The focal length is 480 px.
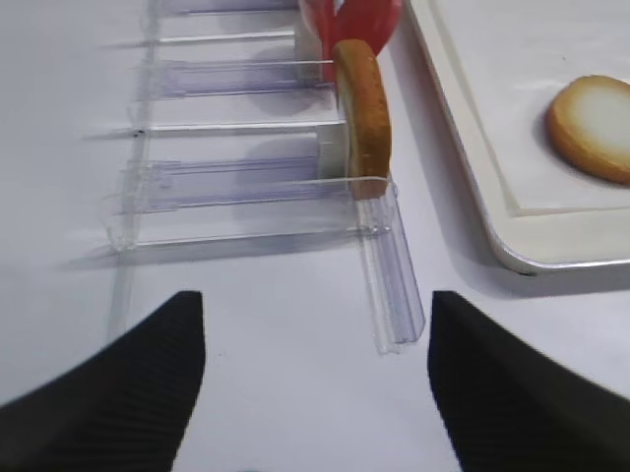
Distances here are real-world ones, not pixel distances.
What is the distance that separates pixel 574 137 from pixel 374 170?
0.560 ft

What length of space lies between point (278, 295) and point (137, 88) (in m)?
0.220

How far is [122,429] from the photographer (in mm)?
74

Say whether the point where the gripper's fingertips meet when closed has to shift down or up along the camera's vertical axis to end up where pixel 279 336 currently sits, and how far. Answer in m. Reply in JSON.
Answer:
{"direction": "down", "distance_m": 0.044}

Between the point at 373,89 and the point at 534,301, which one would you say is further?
the point at 534,301

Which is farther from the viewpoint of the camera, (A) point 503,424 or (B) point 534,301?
(B) point 534,301

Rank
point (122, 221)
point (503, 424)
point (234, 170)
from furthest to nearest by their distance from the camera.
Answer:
point (234, 170) > point (122, 221) > point (503, 424)

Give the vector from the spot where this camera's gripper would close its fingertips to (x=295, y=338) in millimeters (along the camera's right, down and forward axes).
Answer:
(-13, 45, 161)

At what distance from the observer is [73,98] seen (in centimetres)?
38.8

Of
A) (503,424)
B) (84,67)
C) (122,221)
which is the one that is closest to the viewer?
(503,424)

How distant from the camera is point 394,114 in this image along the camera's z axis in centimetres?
38.9

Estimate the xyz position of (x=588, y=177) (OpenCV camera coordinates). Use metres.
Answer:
(0.196, -0.026, 0.351)

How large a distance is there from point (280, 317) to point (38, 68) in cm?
30.3

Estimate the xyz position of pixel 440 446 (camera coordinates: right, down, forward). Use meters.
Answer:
(0.064, 0.121, 0.252)

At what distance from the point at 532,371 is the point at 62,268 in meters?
0.297

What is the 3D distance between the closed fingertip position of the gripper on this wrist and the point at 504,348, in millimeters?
47

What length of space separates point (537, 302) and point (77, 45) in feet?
1.371

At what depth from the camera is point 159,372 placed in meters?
0.091

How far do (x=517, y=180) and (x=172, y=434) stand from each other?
1.025ft

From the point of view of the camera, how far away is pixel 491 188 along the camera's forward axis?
1.135 ft

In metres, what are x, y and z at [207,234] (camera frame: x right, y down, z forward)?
(-0.073, 0.014, 0.321)

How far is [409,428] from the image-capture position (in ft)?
0.842

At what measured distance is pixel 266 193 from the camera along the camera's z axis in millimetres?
341

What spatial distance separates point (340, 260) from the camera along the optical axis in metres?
0.313

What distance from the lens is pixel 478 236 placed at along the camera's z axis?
1.069 ft

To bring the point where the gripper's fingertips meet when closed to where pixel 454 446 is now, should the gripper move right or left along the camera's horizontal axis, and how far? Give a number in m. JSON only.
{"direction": "right", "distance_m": 0.029}
